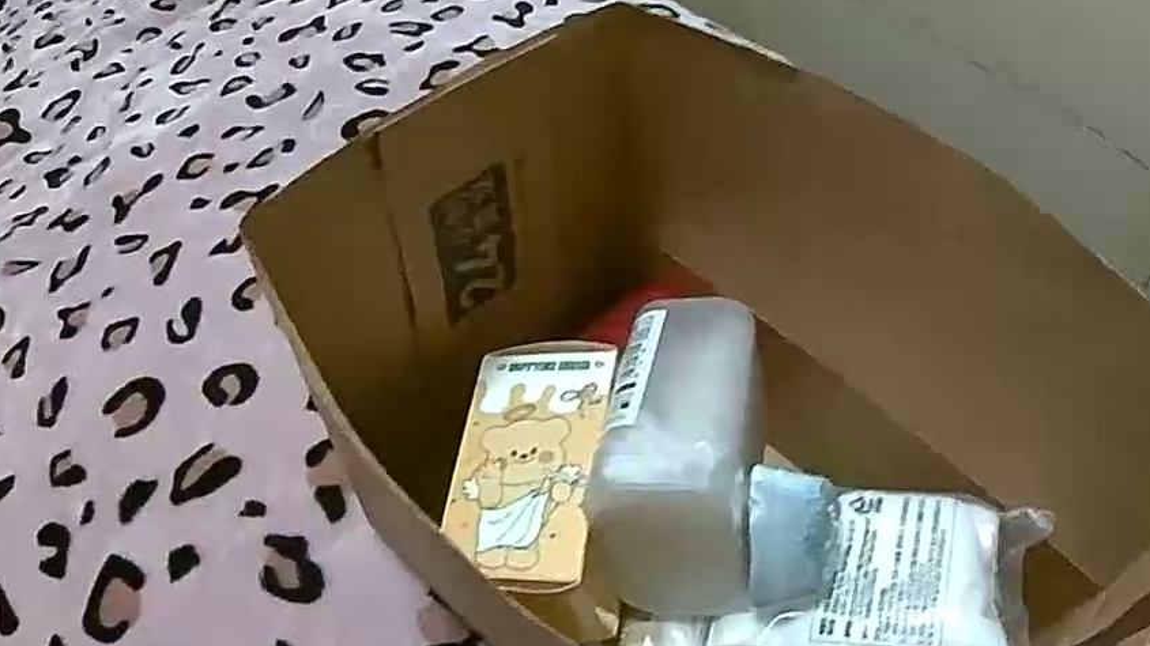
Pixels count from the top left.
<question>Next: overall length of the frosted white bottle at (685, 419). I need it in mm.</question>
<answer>close to 97 millimeters</answer>
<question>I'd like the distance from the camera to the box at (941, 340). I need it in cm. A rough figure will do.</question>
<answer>Depth: 24 centimeters.</answer>
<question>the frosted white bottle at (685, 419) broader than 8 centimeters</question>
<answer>No.</answer>
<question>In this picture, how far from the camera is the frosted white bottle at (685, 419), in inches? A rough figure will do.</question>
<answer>About 9 inches from the camera.</answer>
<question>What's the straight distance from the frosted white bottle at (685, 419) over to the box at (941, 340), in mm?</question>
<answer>About 88 millimeters, straight-line.</answer>
